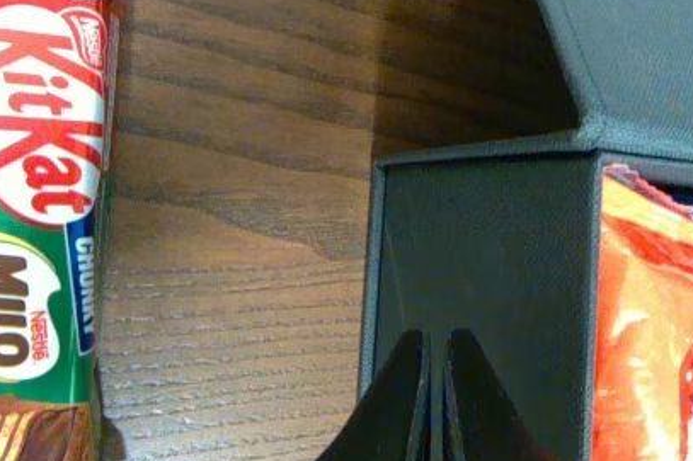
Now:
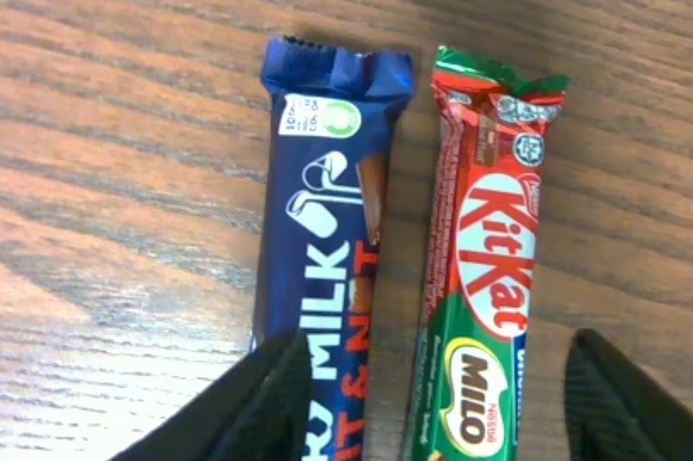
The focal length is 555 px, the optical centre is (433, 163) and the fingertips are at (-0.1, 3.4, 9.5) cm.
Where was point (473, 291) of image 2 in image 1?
out of view
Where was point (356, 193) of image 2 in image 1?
out of view
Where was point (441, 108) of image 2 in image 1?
out of view
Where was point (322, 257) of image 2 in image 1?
out of view
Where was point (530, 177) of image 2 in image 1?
[81, 13]
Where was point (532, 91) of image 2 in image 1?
out of view
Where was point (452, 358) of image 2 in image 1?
out of view
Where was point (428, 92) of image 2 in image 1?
out of view
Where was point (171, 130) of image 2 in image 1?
out of view
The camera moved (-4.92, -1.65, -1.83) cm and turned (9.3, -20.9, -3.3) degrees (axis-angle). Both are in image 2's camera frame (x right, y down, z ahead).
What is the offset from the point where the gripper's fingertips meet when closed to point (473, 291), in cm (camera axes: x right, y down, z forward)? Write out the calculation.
In image 1: out of view, so can't triangulate
Depth by eye ≈ 13.7 cm
Right of the camera = (x - centre x) * depth / focal length = (473 - 433) * 13.7 / 555 = 1.0 cm
Down from the camera = (y - centre y) * depth / focal length = (291 - 163) * 13.7 / 555 = 3.2 cm
Offset = (right, down, depth) - fingertips = (1.0, 3.2, 13.7) - (-0.1, 3.4, 9.5) = (1.1, -0.2, 4.2) cm
Would closing now pinch that exact spot? no
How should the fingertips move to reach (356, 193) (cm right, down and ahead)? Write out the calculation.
In image 1: out of view, so can't triangulate
Depth by eye ≈ 13.6 cm
Right of the camera = (x - centre x) * depth / focal length = (356 - 433) * 13.6 / 555 = -1.9 cm
Down from the camera = (y - centre y) * depth / focal length = (193 - 163) * 13.6 / 555 = 0.7 cm
Offset = (right, down, depth) - fingertips = (-1.9, 0.7, 13.6) - (-0.1, 3.4, 9.5) = (-1.8, -2.7, 4.1) cm
Would closing now pinch that exact spot? no
